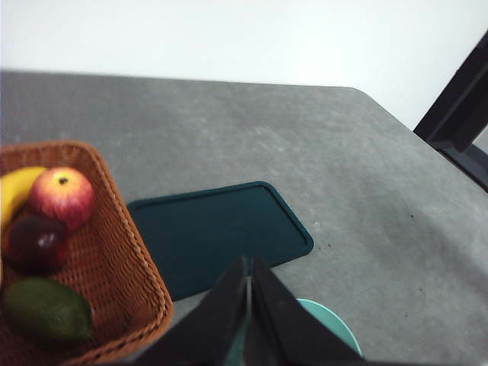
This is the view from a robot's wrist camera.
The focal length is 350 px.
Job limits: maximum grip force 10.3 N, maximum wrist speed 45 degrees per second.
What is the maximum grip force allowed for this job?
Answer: The maximum grip force allowed is 10.3 N.
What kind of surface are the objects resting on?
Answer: They are resting on a plain grey tabletop.
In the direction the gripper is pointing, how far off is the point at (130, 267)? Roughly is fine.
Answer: approx. 220 mm
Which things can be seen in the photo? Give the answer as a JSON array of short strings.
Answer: ["brown tray", "red and yellow round fruit", "yellow fruit", "dark purple fruit", "dark green fruit", "dark rectangular tray", "teal round object", "blurry dark gripper", "dark object at the right edge"]
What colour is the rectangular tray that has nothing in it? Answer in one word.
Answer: Black
